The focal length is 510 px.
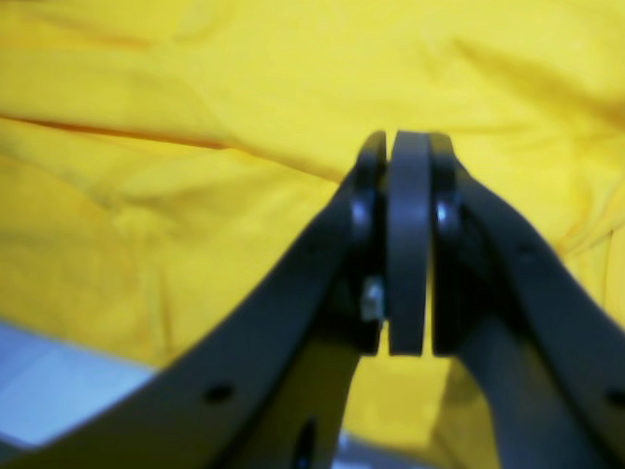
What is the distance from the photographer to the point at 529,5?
0.632 ft

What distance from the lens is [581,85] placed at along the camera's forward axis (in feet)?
0.60

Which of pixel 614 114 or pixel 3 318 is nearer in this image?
pixel 614 114

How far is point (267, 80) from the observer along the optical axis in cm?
24.4

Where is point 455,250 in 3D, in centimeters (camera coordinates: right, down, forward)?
(2.5, 0.3, 8.7)

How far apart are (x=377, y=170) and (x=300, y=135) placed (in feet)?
0.47

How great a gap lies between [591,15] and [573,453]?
18.7cm

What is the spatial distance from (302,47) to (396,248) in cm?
17.5

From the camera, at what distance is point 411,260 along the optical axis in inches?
3.43

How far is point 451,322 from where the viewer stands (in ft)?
0.31

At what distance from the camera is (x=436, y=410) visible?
233 mm

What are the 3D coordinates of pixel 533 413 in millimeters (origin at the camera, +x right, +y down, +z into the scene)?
(30, 24, 65)

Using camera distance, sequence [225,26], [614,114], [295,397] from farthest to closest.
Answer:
1. [225,26]
2. [614,114]
3. [295,397]

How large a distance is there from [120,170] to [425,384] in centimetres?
18.4

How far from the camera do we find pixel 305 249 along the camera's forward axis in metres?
0.09

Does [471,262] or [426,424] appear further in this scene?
[426,424]

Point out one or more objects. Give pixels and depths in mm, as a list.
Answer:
- cloth [284,45]: 240 mm

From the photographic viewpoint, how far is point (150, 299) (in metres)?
0.28
